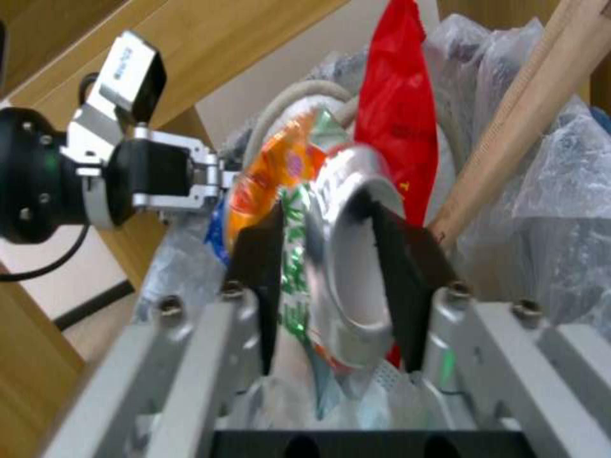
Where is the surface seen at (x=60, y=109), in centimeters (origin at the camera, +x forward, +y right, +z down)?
(33.1, -26.8, -9.2)

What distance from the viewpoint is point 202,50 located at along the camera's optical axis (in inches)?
12.25

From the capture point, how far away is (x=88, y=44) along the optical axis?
31.0 centimetres

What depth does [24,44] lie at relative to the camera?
1.891 ft

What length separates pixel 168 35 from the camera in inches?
12.10

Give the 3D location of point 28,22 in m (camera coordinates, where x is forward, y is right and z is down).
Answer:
(0.564, -0.512, -0.276)

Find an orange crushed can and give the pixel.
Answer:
[331, 254]

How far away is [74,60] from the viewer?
316 millimetres

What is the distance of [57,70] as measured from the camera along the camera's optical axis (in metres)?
0.320

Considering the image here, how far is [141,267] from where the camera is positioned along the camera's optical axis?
41.9cm

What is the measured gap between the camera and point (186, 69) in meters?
0.318
